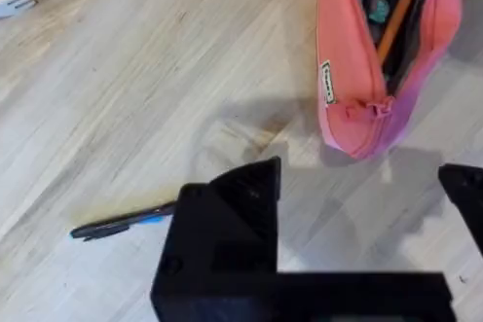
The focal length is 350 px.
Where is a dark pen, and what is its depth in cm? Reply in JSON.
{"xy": [111, 226], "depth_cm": 34.9}
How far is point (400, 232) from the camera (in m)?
0.337
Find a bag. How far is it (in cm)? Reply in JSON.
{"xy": [368, 91], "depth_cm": 24.9}
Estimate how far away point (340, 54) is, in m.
0.263
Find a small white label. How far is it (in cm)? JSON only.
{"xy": [325, 68], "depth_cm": 29.1}
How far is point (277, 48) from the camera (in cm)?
34.2
